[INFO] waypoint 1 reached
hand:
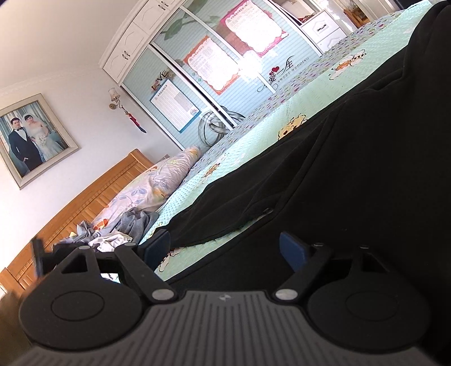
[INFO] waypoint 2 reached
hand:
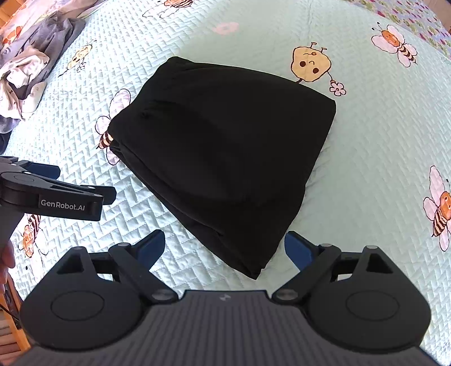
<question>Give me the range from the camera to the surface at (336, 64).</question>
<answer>Approximately 0.33 m</answer>
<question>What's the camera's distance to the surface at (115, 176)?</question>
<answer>Approximately 0.33 m</answer>
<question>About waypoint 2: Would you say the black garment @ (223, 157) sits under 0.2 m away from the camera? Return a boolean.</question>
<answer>False</answer>
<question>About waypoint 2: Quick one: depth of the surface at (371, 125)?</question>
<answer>Approximately 0.30 m</answer>
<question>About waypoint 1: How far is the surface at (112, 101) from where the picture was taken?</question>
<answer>Approximately 2.26 m</answer>
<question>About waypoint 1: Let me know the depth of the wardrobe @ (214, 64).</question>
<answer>Approximately 2.16 m</answer>
